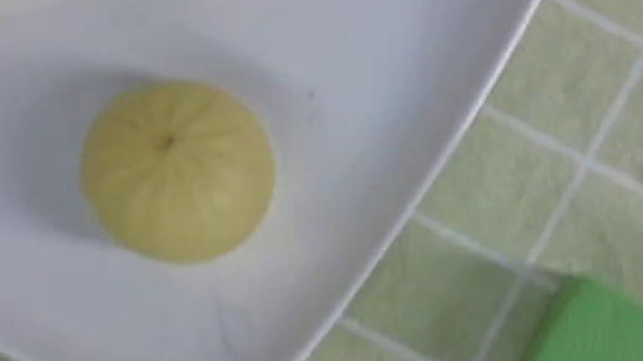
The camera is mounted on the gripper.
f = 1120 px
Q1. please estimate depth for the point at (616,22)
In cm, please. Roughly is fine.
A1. 35 cm.

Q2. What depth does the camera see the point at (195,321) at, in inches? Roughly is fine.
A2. 14 in.

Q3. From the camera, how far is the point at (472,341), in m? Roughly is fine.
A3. 0.35 m.

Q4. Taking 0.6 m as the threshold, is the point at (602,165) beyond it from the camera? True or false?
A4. False.

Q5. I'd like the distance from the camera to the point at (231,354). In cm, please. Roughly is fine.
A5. 34 cm.

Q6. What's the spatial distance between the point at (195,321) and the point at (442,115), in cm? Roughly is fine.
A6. 10 cm.

